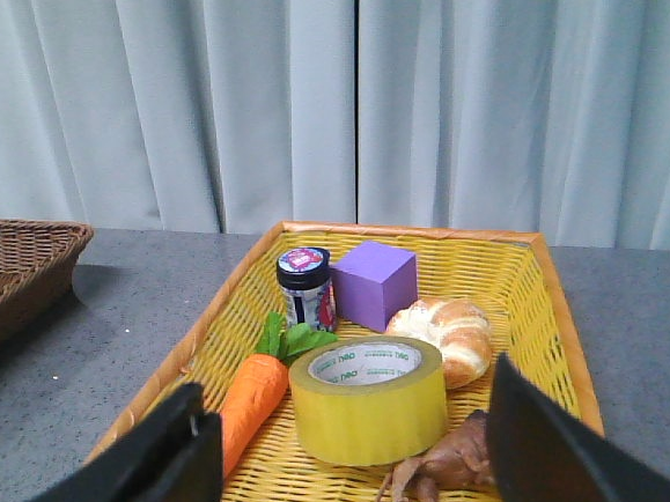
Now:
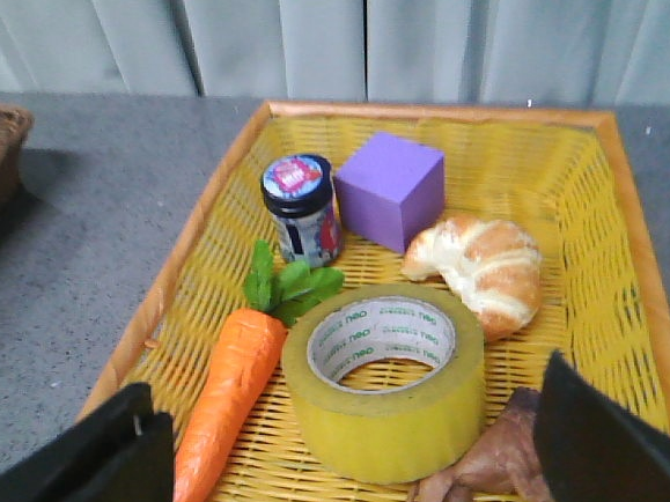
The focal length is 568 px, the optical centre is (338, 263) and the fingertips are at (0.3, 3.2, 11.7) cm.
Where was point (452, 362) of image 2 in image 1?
[419, 368]
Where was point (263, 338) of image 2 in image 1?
[272, 372]
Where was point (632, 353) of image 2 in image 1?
[556, 379]
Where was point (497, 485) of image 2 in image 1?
[456, 475]
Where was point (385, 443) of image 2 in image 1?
[368, 423]
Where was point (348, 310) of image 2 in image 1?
[341, 351]
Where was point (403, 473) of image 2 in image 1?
[381, 456]
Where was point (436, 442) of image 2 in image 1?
[407, 427]
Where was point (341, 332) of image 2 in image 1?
[335, 370]
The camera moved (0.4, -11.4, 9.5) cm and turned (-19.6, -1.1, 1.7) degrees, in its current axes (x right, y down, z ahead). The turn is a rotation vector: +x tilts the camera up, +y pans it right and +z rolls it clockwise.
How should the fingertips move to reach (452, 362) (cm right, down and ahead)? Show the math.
In image 1: (419, 368)
Lens distortion: small
Without the rotation = (419, 368) rotated by (19.6, 1.1, -1.7) degrees = (430, 169)
Shift in y = 169 − 362 = -193 px
Pixels from centre = 169 − 263 = -94 px
Depth = (focal length × move down − pixels from centre × move ahead) / shift = (568 × (-11.4) − (-94) × 9.5) / (-193) = (-6475.2 − (-893)) / (-193) = -5582.2 / (-193) = 28.9 cm
Right of the camera = (x − centre x) × depth / focal length = (452 − 338) × 28.9 / 568 = 5.8 cm
Down from the camera = (y − centre y) × depth / focal length = (362 − 263) × 28.9 / 568 = 5.0 cm
Offset = (right, down, depth) − fingertips = (5.8, 5.0, 28.9) − (0.3, 3.2, 11.7) = (5.5, 1.8, 17.2) cm
Would the fingertips close on that exact spot? no
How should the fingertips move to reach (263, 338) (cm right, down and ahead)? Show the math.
In image 1: (272, 372)
Lens distortion: small
Without the rotation = (272, 372) rotated by (19.6, 1.1, -1.7) degrees = (284, 177)
Shift in y = 177 − 338 = -161 px
Pixels from centre = 177 − 263 = -86 px
Depth = (focal length × move down − pixels from centre × move ahead) / shift = (568 × (-11.4) − (-86) × 9.5) / (-161) = (-6475.2 − (-817)) / (-161) = -5658.2 / (-161) = 35.1 cm
Right of the camera = (x − centre x) × depth / focal length = (263 − 338) × 35.1 / 568 = -4.6 cm
Down from the camera = (y − centre y) × depth / focal length = (338 − 263) × 35.1 / 568 = 4.6 cm
Offset = (right, down, depth) − fingertips = (-4.6, 4.6, 35.1) − (0.3, 3.2, 11.7) = (-4.9, 1.4, 23.4) cm
Would the fingertips close on that exact spot? no
